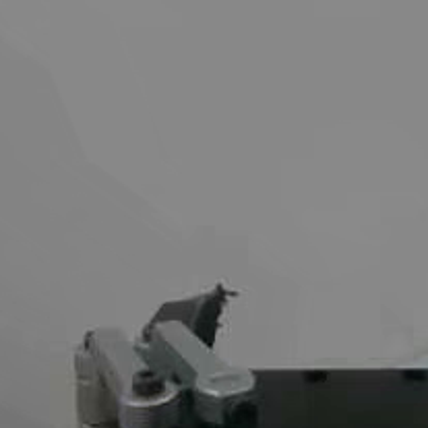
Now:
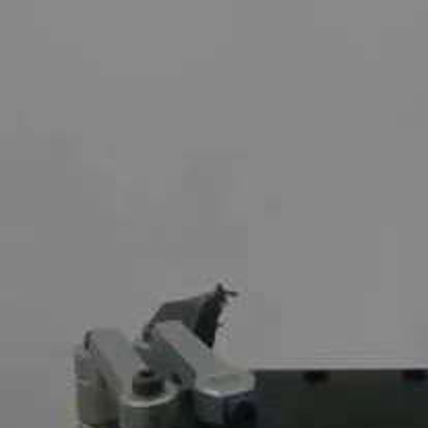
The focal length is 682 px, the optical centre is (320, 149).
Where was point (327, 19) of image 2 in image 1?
out of view
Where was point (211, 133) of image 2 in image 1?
[167, 69]
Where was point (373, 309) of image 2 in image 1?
[332, 238]
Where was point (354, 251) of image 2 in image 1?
[312, 182]
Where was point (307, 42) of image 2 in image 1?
out of view
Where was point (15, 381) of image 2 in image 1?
out of view
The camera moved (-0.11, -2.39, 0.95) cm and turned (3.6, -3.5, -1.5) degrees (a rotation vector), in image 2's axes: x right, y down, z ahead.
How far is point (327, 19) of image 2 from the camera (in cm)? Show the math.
In image 1: out of view, so can't triangulate
Depth ≈ 65.3 cm
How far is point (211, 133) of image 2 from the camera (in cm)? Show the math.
In image 1: (167, 69)
Lens distortion: small
Corrected for the turn = (167, 69) rotated by (-3.6, 3.5, 1.5) degrees = (212, 109)
Disparity in y = 109 − 133 = -24 px
Pixels from centre = 109 − 149 = -40 px
Depth = (focal length × move down − pixels from centre × move ahead) ÷ disparity = (682 × (-2.39) − (-40) × 0.95) ÷ (-24) = (-1629.98 − (-38)) ÷ (-24) = -1591.98 ÷ (-24) = 66.3 cm
